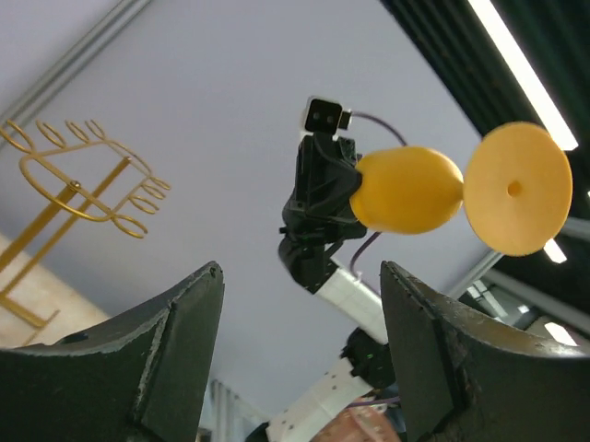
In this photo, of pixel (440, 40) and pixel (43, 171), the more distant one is pixel (440, 40).
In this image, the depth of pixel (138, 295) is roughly 2.8ft.
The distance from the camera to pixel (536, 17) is 6.3ft.
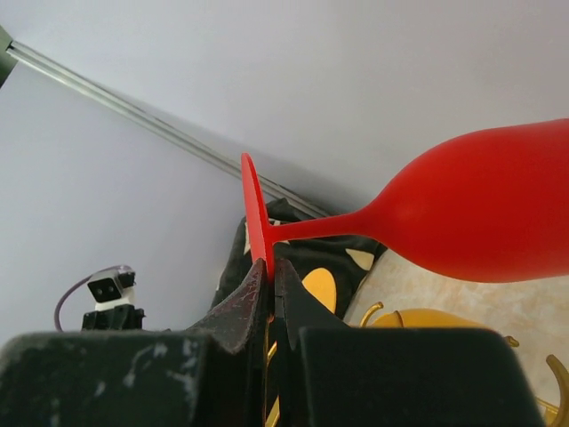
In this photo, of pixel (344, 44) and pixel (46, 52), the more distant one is pixel (46, 52).
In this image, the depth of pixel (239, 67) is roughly 1.5ft.
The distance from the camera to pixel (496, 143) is 0.4ft.
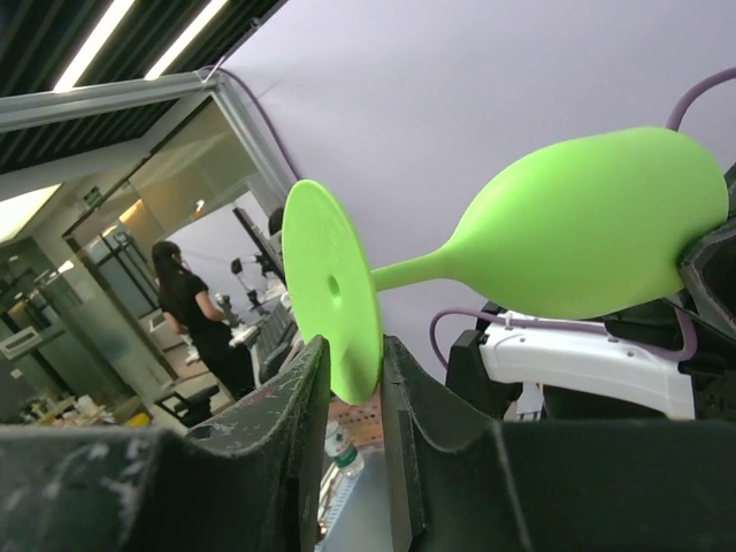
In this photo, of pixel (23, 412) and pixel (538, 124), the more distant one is pixel (23, 412).
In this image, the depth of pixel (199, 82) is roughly 2.8ft.
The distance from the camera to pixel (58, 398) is 16.6ft.
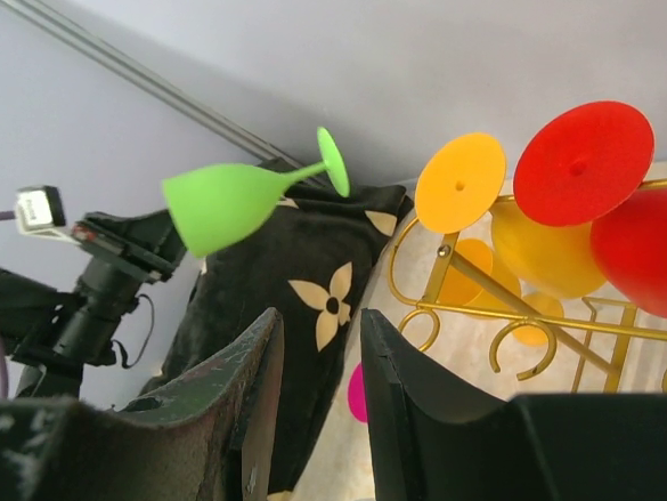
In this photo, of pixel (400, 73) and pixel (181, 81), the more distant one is pixel (181, 81).
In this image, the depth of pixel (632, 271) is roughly 0.9ft.
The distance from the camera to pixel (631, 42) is 1.4ft.
